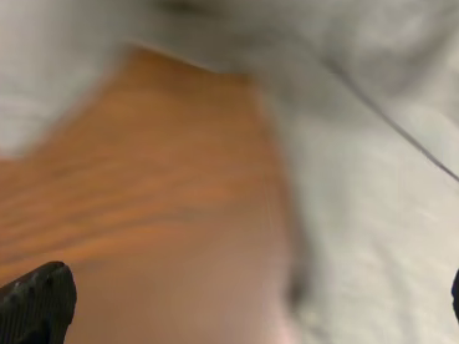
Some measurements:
> pointing at the grey garment at (440, 36): required horizontal and vertical move
A rough figure will do.
12 centimetres to the right / 1 centimetre up.
> How far should the end effector advance along its axis to be level with the grey garment at (440, 36)? A rough figure will do.
~22 centimetres.
